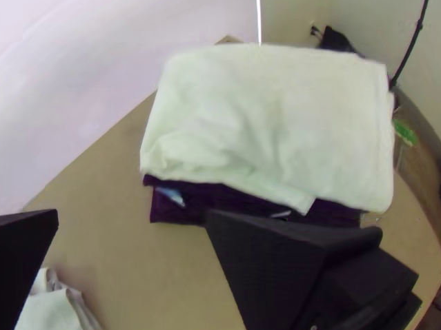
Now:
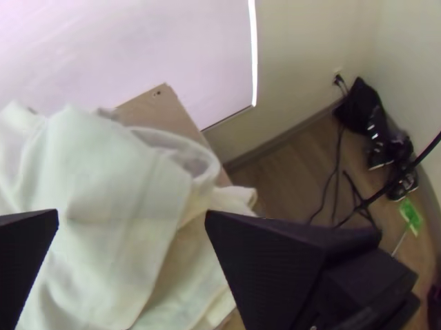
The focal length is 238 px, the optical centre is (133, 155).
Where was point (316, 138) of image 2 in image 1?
hidden
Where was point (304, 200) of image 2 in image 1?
hidden
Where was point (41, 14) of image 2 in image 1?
out of view
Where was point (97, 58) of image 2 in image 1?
[159, 27]
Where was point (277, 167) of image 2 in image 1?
hidden
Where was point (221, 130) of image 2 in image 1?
hidden
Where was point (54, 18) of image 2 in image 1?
out of view
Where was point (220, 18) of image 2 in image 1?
out of view
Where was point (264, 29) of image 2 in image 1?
out of view
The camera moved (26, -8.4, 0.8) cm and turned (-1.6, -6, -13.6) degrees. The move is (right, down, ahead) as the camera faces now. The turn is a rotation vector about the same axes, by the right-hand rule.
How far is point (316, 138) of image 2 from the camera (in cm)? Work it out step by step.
Same point in image 1: hidden, so can't triangulate
Depth by eye ≈ 100.1 cm
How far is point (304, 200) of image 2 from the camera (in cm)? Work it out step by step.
Same point in image 1: hidden, so can't triangulate
Depth by eye ≈ 91.2 cm
